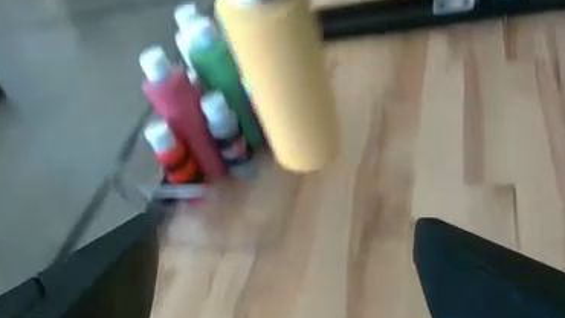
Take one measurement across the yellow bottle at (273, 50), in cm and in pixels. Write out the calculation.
Physical size ≈ 4.8 cm
Opposite edges: (239, 65), (319, 32)
Size in the image = sqrt((319 - 239)^2 + (65 - 32)^2) = 87 px
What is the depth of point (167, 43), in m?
2.902
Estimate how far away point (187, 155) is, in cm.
54.8
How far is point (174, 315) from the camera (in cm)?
47.0
